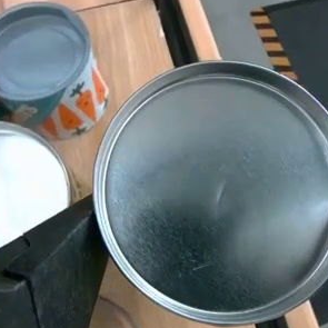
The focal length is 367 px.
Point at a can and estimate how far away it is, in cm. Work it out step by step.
Pixel: (224, 188)
Edges: (225, 61), (225, 325)
Apparent span = 325 - 61 = 264 px
True span ≈ 6.3 cm
Distance = focal length * true span / apparent span = 367 * 6.3 / 264 = 8.8 cm
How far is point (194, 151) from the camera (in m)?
0.092
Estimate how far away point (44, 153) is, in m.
0.135
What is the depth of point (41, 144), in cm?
13.7
